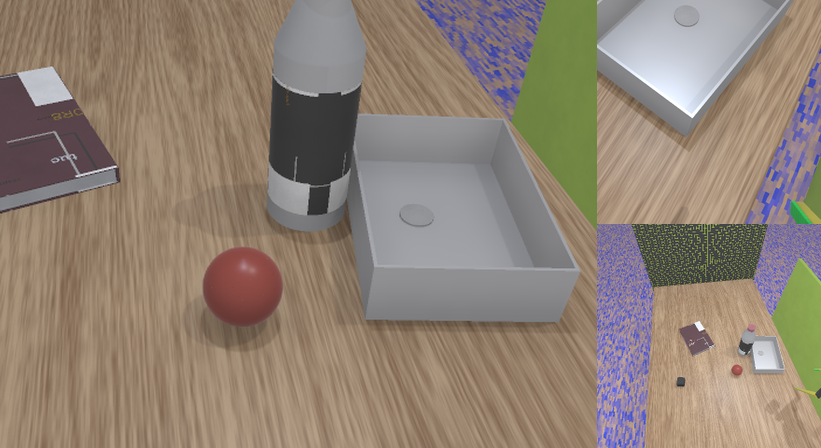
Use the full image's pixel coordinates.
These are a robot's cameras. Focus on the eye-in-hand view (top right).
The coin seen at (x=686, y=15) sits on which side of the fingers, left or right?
right
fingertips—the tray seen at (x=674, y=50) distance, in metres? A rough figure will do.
about 0.20 metres
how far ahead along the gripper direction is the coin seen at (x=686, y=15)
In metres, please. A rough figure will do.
about 0.20 metres
